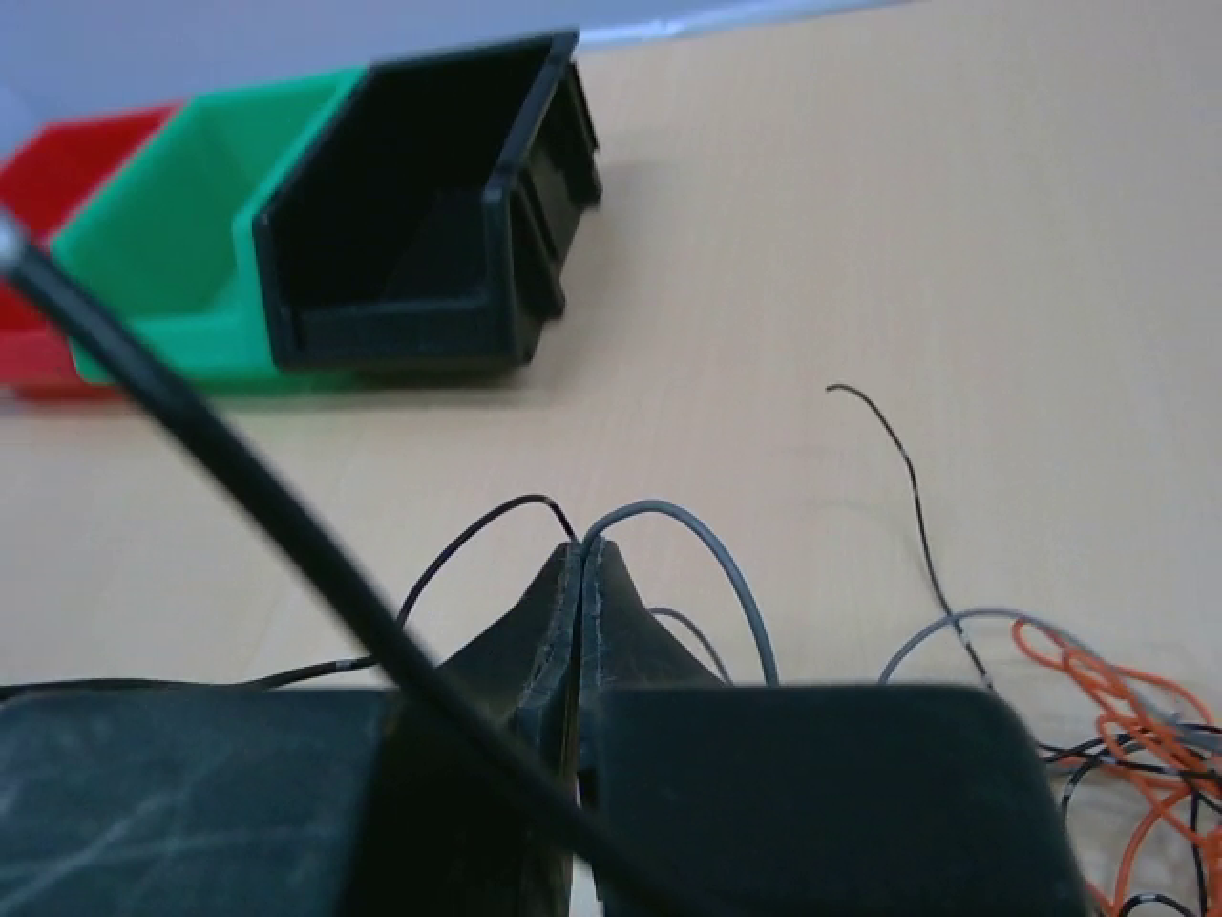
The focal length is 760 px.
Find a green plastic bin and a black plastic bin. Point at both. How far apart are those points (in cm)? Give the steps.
Green plastic bin: pixel (163, 243), depth ≈ 40.6 cm
Black plastic bin: pixel (413, 237), depth ≈ 42.3 cm
Difference in the image plane ≈ 13.2 cm
Depth difference = 42.3 - 40.6 = 1.7 cm
Distance = √(difference in the image plane² + depth difference²) = √(13.2² + 1.7²) = 13.3 cm
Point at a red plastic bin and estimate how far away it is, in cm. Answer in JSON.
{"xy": [69, 157], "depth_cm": 46.2}
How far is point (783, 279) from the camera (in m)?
0.335
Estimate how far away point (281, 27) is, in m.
0.605
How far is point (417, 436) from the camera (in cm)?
33.1
